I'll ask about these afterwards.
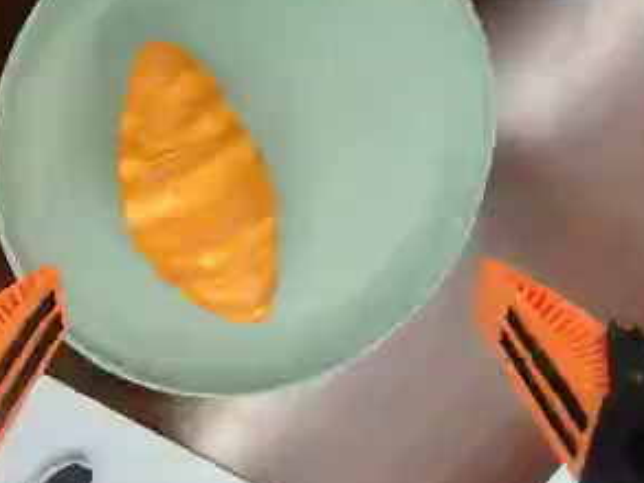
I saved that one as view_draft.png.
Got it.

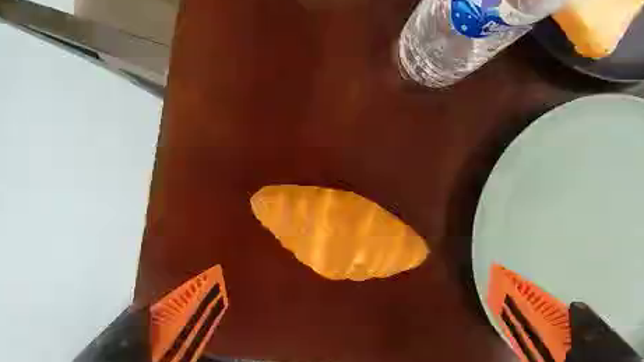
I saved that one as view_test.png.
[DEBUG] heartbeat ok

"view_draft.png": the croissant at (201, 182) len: 11.0 centimetres
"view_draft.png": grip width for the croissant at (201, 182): 6.6 centimetres
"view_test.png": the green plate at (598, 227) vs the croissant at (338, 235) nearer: The croissant
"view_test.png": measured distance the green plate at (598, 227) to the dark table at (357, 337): 24.4 centimetres
